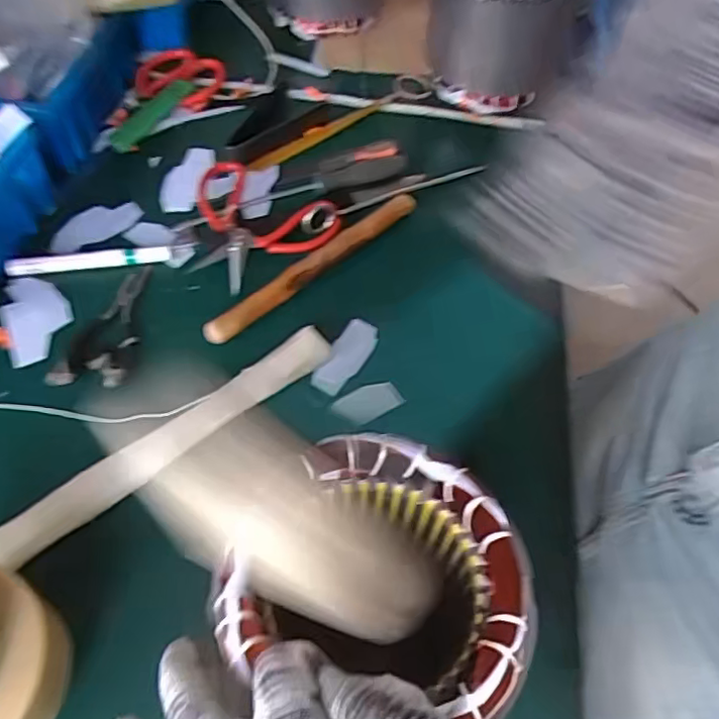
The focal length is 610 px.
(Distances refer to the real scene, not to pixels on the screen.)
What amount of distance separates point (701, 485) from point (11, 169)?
596 millimetres

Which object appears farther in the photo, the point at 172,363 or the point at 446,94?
the point at 446,94

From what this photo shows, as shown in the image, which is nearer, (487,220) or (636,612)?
(487,220)

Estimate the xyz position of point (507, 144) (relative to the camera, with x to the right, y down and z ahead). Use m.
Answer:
(0.163, -0.236, 0.667)

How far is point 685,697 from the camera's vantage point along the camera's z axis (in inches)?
15.59

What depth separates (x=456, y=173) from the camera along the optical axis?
65.4 centimetres

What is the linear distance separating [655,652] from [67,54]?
0.703 metres

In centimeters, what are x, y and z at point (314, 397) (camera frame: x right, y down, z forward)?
(-3.7, 3.2, 50.5)

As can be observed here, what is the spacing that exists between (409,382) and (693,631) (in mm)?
271

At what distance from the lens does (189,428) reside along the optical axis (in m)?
0.465

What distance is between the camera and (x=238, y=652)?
257mm

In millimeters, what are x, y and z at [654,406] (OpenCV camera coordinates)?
(222, 35, 455)

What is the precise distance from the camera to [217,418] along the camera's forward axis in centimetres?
47.6

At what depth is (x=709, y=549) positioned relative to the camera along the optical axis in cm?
37.2

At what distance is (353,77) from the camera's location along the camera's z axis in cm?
71.4

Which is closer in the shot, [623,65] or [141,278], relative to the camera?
[623,65]

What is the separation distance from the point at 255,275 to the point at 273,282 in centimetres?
2.1

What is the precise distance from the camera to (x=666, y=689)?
0.408m

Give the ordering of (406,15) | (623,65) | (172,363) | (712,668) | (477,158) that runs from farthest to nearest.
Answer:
(406,15)
(477,158)
(172,363)
(712,668)
(623,65)

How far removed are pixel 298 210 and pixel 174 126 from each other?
180 mm

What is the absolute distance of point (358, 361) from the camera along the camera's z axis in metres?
0.530

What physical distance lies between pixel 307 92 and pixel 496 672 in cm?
64.6

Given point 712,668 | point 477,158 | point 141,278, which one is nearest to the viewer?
point 712,668
